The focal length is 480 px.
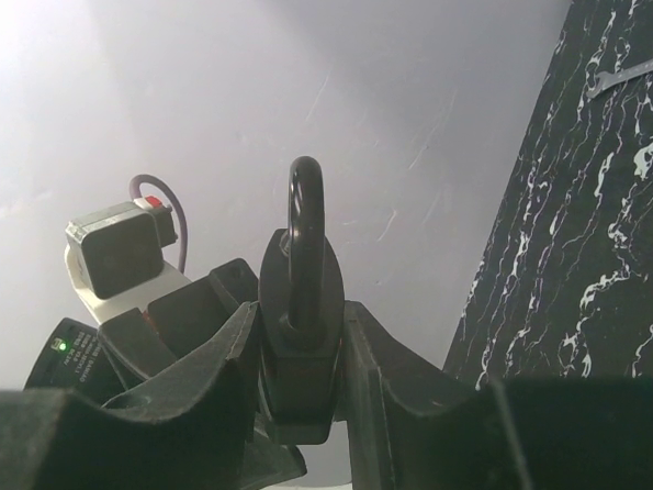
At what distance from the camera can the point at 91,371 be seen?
11.01 inches

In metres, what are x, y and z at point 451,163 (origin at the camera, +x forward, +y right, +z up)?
(0.801, 0.207, 0.136)

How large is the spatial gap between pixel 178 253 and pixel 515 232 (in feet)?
1.649

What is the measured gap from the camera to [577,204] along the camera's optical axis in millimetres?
572

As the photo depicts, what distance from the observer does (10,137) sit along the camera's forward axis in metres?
0.688

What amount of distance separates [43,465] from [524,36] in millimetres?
929

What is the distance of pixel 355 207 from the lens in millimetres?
779

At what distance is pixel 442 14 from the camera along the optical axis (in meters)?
0.786

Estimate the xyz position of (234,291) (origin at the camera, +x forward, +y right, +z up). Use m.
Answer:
(0.254, -0.050, -0.025)

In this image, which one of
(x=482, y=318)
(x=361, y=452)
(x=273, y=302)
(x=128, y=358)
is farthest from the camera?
(x=482, y=318)

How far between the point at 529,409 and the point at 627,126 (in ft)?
2.002

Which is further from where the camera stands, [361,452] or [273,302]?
[273,302]

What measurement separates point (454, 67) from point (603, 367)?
534 millimetres

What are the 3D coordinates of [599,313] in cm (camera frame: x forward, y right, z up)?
(48.0, 27.1, -6.8)

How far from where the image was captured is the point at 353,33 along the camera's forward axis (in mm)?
763

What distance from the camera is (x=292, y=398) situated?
0.130 m

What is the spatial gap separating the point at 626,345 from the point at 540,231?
0.706 feet

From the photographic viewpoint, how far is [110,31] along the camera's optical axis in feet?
2.306

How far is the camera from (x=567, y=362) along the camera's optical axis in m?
0.497

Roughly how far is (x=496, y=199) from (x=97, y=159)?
2.057 feet

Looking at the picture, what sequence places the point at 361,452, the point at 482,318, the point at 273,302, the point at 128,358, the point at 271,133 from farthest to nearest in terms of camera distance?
the point at 271,133 > the point at 482,318 > the point at 128,358 > the point at 273,302 > the point at 361,452

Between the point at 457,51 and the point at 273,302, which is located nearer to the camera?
the point at 273,302
